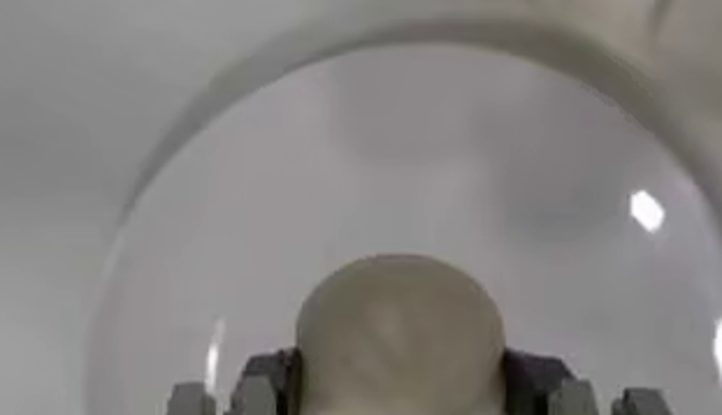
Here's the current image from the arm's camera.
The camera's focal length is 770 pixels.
### What's the spatial distance between pixel <149, 318> and pixel <370, 63>?
1. 21.2 centimetres 2. 15.1 centimetres
2.

### From the camera, how far is pixel <683, 274>?
1. 324.6 centimetres 2. 36.9 centimetres 3. 157.2 centimetres 4. 76.1 centimetres
2.

### What is the depth value of pixel <149, 318>?
1. 34.7 centimetres 2. 61.2 centimetres
1.

### Quick one: depth of pixel <131, 161>?
1. 19.8 centimetres 2. 35.2 centimetres 3. 111.7 centimetres 4. 62.7 centimetres
2.

### How far does the camera sit from pixel <551, 175>?
1. 116.5 centimetres 2. 36.2 centimetres 3. 64.9 centimetres 4. 20.2 centimetres
2.

### For this image, is pixel <244, 279> less than 54 centimetres away from the camera?
1. No 2. Yes
2.

### Pixel <370, 63> is how far from the camera?
1. 18.9 centimetres 2. 34.1 centimetres 3. 10.5 centimetres
2.

